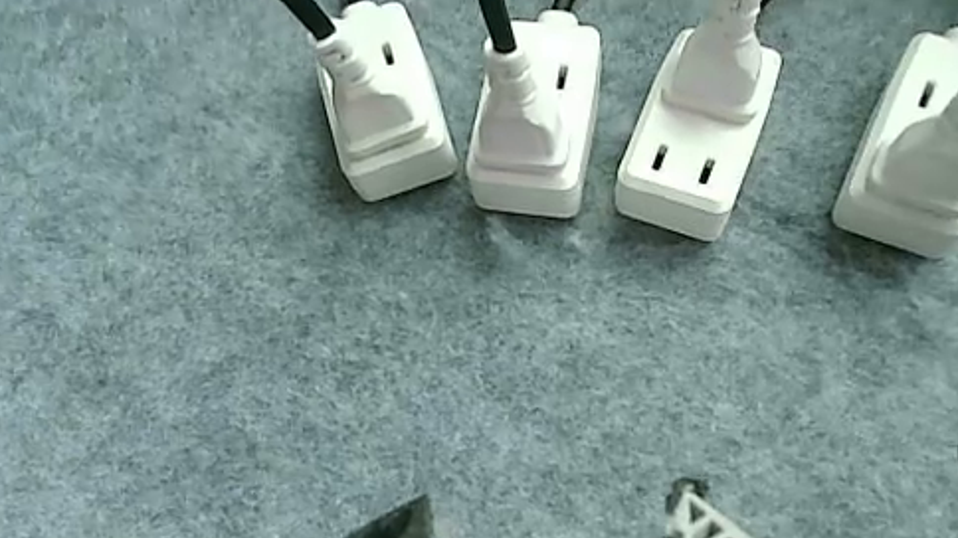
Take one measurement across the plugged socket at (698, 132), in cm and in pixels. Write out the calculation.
Real size ≈ 2.9 cm
Edges: (642, 111), (753, 153)
Size in the image = √((753 − 642)² + (153 − 111)²) = 119 px
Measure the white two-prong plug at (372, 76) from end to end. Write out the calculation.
Real size ≈ 5.3 cm
Edges: (352, 6), (406, 190)
Size in the image = √((406 − 352)² + (190 − 6)²) = 192 px
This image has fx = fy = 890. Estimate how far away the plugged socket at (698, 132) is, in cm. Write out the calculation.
Distance from the camera = focal length × real size / size in the image = 890 × 2.9 / 119 = 21.7 cm
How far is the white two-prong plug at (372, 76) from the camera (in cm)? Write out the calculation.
Distance from the camera = focal length × real size / size in the image = 890 × 5.3 / 192 = 24.6 cm
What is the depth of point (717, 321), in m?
0.230
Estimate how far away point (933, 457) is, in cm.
21.4
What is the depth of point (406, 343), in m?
0.244
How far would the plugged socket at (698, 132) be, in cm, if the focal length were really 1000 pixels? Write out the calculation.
Distance from the camera = focal length × real size / size in the image = 1000 × 2.9 / 119 = 24.4 cm
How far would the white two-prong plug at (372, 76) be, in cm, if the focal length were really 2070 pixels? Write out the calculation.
Distance from the camera = focal length × real size / size in the image = 2070 × 5.3 / 192 = 57.1 cm
